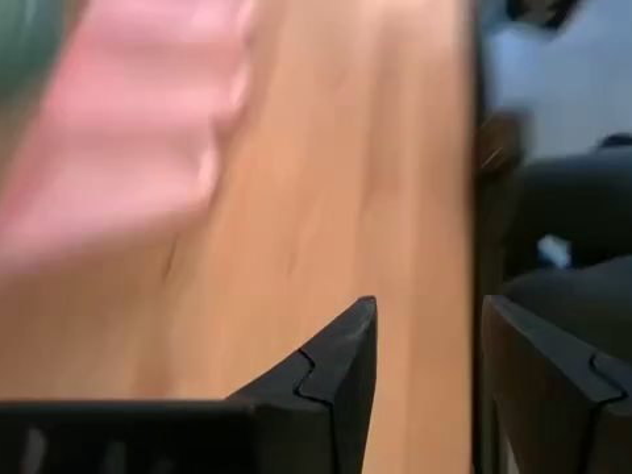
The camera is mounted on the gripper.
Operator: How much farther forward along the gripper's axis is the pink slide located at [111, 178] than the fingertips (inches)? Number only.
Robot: 9
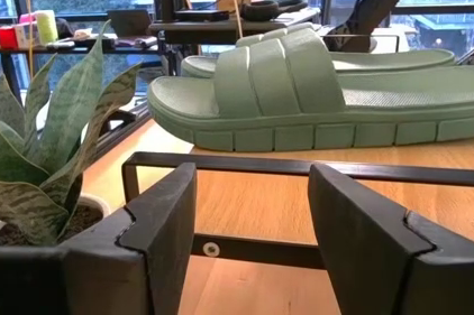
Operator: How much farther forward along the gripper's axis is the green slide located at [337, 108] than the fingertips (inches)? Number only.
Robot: 5
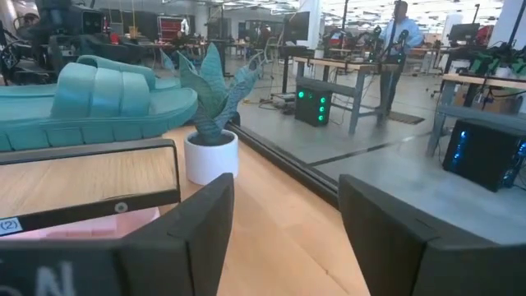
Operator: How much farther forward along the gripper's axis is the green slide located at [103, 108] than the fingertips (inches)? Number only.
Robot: 5
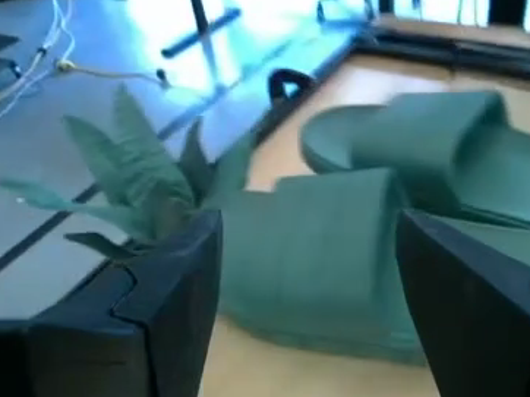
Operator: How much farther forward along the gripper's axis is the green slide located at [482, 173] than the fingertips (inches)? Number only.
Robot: 8
